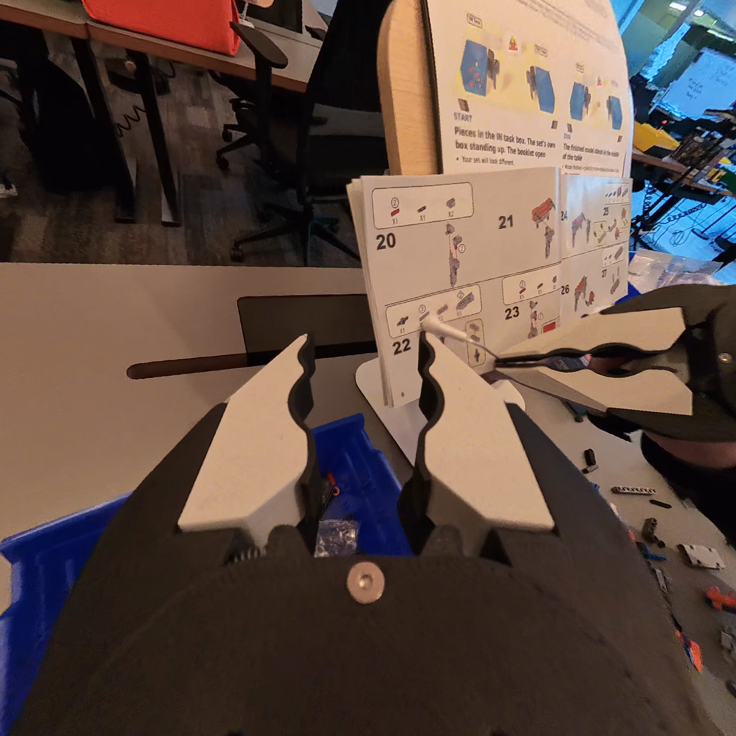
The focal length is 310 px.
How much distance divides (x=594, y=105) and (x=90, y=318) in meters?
0.53

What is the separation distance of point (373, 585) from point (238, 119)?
165.8 cm

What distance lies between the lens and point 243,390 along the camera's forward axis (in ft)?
0.32

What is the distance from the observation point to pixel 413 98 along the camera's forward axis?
159 mm

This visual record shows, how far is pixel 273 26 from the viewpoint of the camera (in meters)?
1.48

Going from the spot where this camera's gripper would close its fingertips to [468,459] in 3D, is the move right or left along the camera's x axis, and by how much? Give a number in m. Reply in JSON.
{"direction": "right", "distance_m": 0.024}

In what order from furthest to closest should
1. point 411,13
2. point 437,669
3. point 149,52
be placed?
point 149,52
point 411,13
point 437,669

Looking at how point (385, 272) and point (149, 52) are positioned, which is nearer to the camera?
point (385, 272)

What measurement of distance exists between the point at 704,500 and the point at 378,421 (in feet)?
0.95

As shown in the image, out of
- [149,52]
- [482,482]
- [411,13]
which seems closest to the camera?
[482,482]

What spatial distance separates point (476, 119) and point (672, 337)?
0.555 feet

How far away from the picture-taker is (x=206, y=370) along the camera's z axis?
0.35 m

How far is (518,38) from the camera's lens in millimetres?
195

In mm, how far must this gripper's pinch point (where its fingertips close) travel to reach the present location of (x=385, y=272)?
41

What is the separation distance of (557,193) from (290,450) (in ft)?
0.82

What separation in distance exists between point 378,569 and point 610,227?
15.68 inches

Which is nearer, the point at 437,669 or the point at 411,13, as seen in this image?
the point at 437,669

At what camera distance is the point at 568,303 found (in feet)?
0.88

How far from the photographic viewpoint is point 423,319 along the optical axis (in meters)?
0.18

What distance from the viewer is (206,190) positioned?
1.74 metres

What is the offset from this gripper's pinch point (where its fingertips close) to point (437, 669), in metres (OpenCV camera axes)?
(0.009, 0.055, -0.111)

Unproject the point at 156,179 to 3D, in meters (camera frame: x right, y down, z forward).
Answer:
(-1.147, -1.020, 1.676)

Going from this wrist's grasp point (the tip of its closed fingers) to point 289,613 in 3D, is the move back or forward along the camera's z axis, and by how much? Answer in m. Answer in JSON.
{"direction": "back", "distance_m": 0.106}

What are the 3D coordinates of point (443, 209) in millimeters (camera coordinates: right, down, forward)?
(43, -89, 175)

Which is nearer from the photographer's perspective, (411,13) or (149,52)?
(411,13)

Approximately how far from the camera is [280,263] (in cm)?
155.8

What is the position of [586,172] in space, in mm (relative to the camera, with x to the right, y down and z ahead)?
(192, -171, 270)
